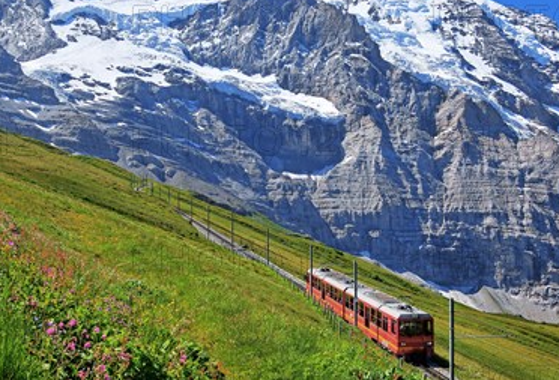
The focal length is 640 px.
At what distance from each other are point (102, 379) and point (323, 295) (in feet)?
195

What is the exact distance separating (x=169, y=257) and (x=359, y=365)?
17588 millimetres

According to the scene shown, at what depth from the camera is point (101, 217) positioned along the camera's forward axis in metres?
52.1

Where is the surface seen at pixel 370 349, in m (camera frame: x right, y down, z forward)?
(5.27, 9.25, 37.00)

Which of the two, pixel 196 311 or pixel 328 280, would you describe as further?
pixel 328 280

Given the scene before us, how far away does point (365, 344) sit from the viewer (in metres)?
40.8

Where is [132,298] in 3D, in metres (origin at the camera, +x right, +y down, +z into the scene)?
(-5.56, 4.11, 24.20)

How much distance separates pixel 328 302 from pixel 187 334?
142 ft

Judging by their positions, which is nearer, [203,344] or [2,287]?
[2,287]

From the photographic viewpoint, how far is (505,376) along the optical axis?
209 feet

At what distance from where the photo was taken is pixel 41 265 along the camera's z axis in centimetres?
1732

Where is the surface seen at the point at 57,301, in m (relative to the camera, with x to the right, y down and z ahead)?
(-4.30, 2.16, 12.37)

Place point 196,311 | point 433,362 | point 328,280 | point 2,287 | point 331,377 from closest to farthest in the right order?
point 2,287, point 331,377, point 196,311, point 433,362, point 328,280

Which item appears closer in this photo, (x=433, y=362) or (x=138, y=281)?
(x=138, y=281)

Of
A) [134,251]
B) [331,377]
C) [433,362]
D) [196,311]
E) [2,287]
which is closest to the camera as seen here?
[2,287]

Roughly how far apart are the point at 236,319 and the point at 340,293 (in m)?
36.7

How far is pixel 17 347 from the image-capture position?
7.58 m

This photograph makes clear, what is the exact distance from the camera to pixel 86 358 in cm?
943

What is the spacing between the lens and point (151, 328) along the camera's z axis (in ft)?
56.4

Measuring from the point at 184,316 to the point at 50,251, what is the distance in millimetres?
6334

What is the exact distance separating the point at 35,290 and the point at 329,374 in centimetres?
1279

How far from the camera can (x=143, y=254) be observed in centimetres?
3679

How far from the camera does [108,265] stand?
32762 mm
